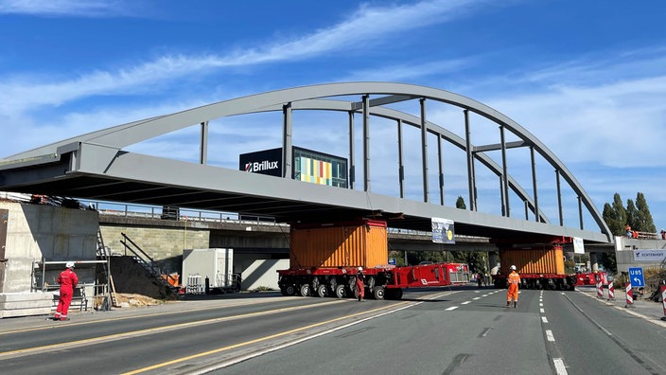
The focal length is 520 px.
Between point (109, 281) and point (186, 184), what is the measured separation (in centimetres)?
527

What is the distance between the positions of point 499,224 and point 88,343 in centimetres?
4204

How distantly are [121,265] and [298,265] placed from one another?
10704 mm

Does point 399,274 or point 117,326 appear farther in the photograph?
point 399,274

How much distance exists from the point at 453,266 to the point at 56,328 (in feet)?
58.9

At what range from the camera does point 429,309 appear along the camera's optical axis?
20.5 meters

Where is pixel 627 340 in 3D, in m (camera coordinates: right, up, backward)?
(6.65, -3.45, -11.66)

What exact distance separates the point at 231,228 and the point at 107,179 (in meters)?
27.0

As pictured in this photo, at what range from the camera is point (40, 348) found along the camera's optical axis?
10148mm

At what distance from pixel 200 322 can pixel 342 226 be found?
16.8 metres

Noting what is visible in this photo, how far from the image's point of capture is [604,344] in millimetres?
10938

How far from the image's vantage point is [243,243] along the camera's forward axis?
48.9 m

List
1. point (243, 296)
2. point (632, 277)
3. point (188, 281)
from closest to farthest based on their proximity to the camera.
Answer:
1. point (632, 277)
2. point (243, 296)
3. point (188, 281)

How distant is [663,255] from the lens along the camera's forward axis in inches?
1919

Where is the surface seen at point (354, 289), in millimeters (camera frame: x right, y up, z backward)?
(1194, -5704, -28969)

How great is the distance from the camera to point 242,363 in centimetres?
855

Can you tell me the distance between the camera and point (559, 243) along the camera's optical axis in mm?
53781

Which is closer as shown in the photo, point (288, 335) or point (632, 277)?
point (288, 335)

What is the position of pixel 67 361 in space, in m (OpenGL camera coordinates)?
(-4.50, -2.94, -8.76)

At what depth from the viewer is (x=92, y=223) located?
71.8 feet

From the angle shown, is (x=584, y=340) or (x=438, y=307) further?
(x=438, y=307)

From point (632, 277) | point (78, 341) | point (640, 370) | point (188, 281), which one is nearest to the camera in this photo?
point (640, 370)

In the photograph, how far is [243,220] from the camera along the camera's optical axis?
5006 centimetres
